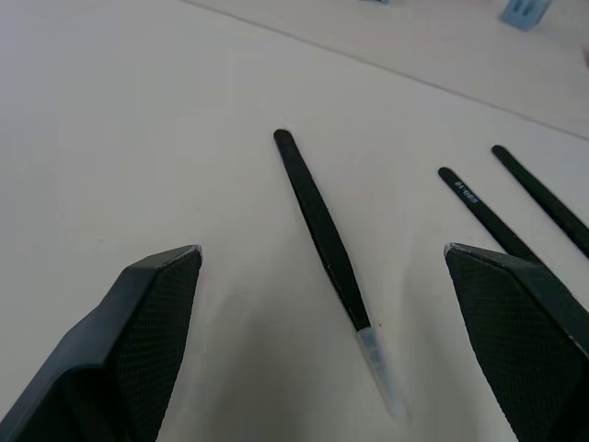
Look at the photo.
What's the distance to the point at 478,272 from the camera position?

The z-distance from the camera to the point at 478,272 is 0.08 m.

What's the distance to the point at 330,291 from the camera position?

The z-distance from the camera to the point at 330,291 is 0.12 m.

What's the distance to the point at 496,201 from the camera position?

The z-distance from the camera to the point at 496,201 is 0.16 m.

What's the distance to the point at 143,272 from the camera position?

The z-distance from the camera to the point at 143,272 is 0.07 m.

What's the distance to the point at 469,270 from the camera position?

The z-distance from the camera to the point at 469,270 is 0.09 m.

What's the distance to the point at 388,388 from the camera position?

The z-distance from the camera to the point at 388,388 is 0.10 m.

